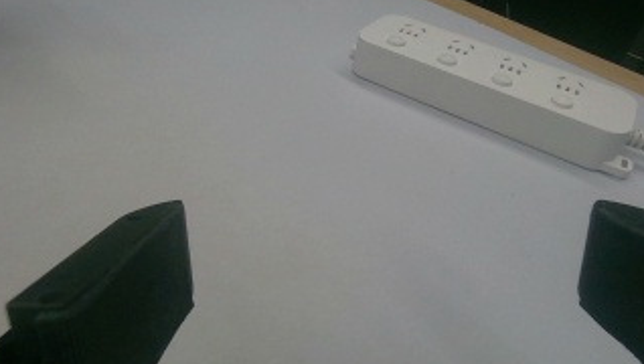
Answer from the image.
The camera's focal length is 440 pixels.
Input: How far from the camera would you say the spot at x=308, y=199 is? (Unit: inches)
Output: about 9.6 in
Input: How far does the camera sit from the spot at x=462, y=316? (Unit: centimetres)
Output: about 19.6 cm
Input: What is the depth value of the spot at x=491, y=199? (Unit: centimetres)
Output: about 25.7 cm
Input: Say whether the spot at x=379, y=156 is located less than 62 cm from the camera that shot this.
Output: yes
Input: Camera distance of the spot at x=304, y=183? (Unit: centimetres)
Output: about 25.4 cm
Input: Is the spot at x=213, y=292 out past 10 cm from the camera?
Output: yes
